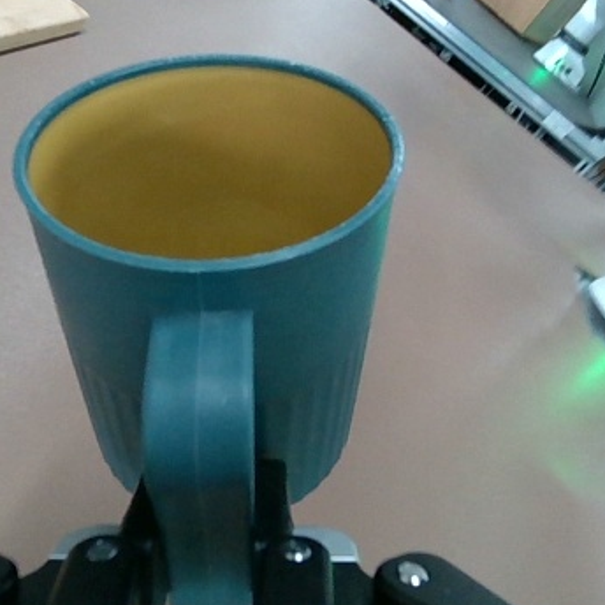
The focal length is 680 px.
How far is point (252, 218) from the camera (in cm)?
18.3
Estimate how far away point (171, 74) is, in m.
0.160
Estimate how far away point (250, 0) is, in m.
0.953
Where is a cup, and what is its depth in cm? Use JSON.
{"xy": [206, 194], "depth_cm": 17.8}
